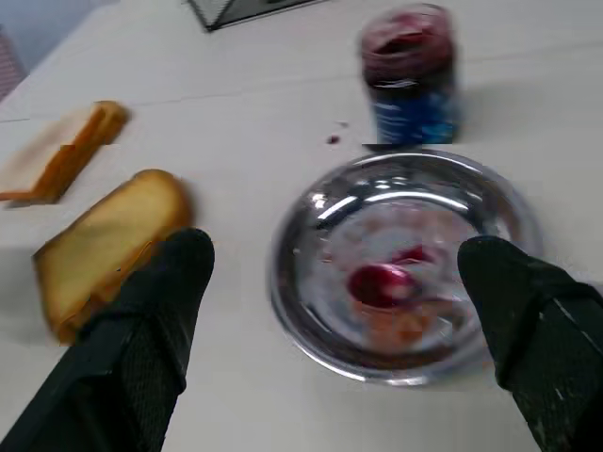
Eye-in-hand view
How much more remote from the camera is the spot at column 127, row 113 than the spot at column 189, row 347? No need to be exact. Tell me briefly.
It's 386 millimeters farther away.

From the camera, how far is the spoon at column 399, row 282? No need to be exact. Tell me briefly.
That's 211 millimeters.

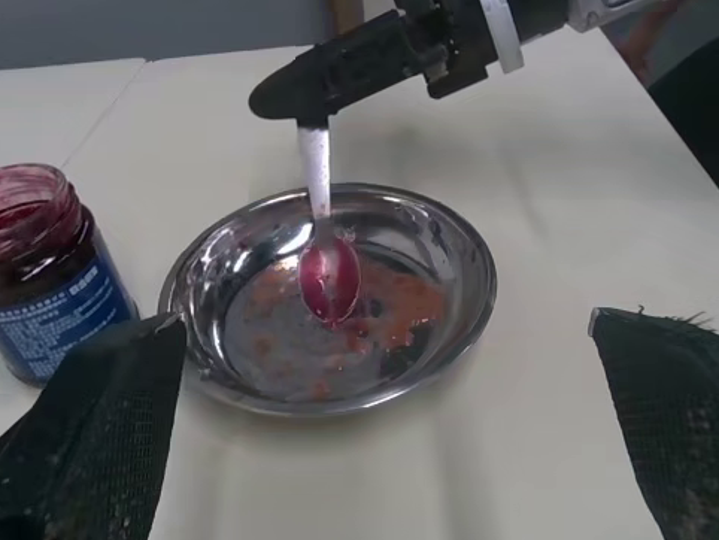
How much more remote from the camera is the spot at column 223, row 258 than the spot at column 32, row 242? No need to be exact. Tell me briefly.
It's 72 millimeters farther away.

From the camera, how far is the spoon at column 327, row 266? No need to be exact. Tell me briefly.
That's 257 millimeters.

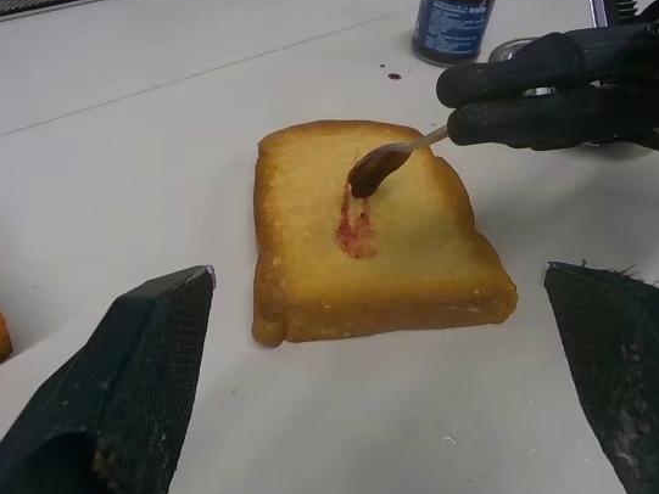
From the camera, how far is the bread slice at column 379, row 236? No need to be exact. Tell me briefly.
That's 226 millimeters.

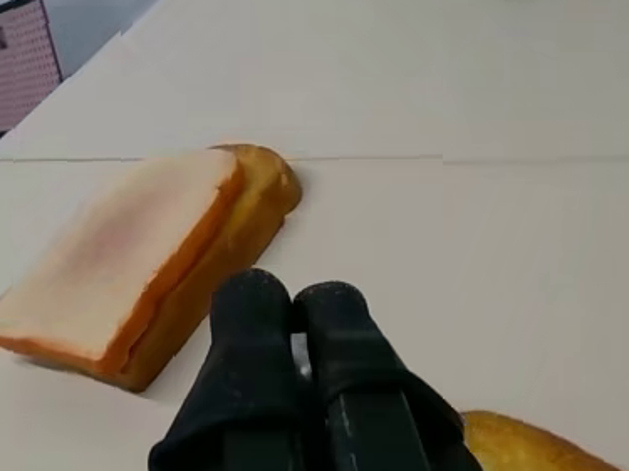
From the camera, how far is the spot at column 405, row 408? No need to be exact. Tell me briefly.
That's 69 millimeters.

